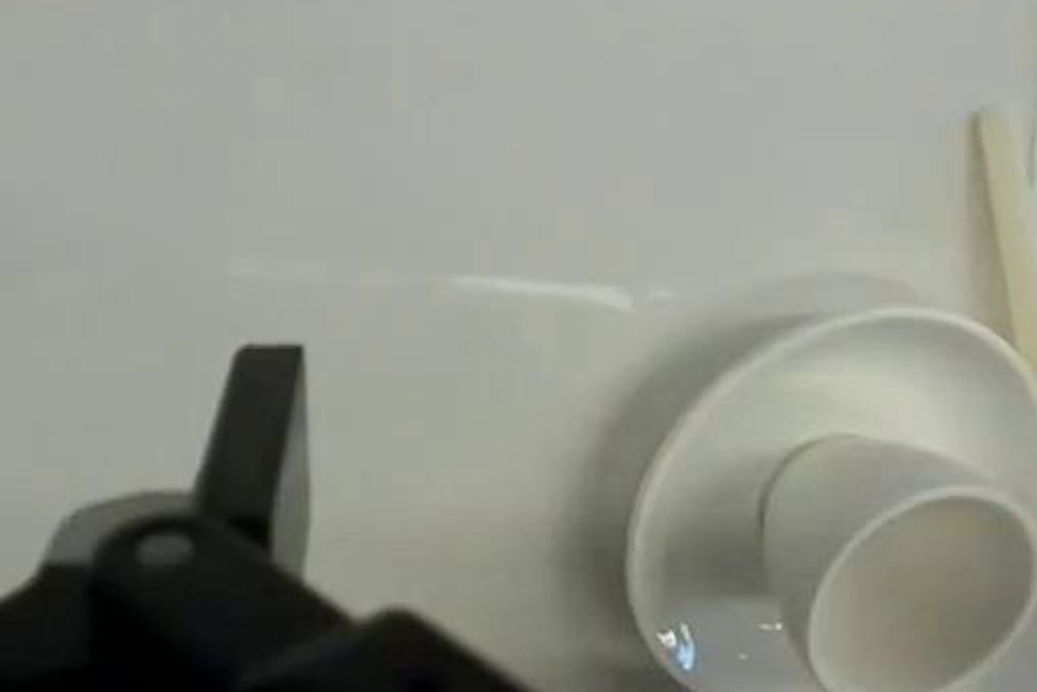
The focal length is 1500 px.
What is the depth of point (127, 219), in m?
0.32
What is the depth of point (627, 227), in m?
0.35
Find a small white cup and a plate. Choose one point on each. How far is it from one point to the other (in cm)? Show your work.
Small white cup: pixel (897, 572), depth ≈ 34.5 cm
Plate: pixel (723, 539), depth ≈ 38.4 cm
Difference in the image plane ≈ 3.2 cm
Depth difference = 38.4 - 34.5 = 3.9 cm
Distance = sqrt(difference in the image plane^2 + depth difference^2) = sqrt(3.2^2 + 3.9^2) = 5.0 cm
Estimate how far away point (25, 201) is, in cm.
31.2
